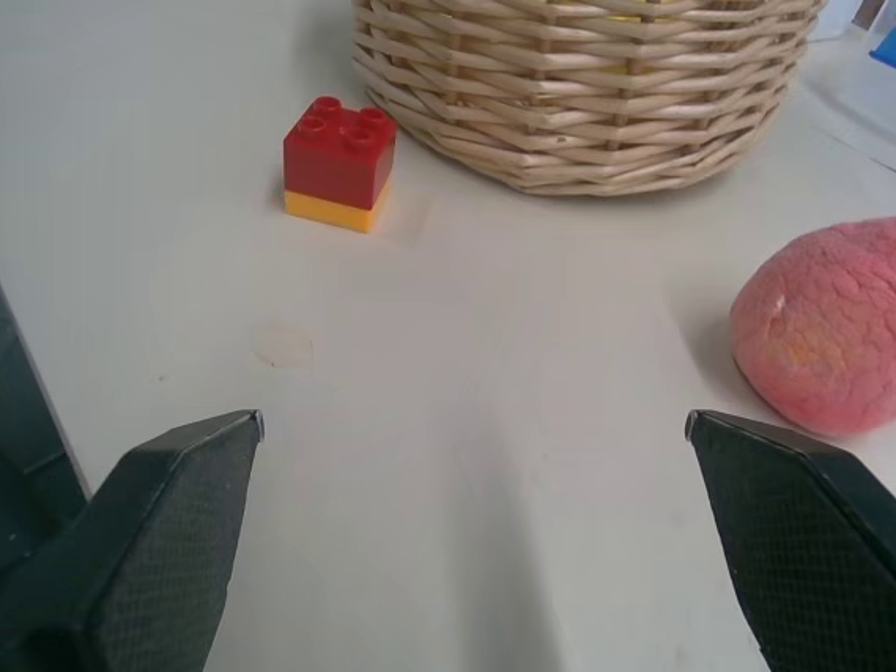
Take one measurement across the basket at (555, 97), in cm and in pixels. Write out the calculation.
True size ≈ 17.1 cm
Edge pixels: (373, 97), (781, 97)
Size in pixels = 781 - 373 = 408 px
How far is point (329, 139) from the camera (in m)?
0.21
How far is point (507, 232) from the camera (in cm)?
23.6
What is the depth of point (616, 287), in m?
0.22
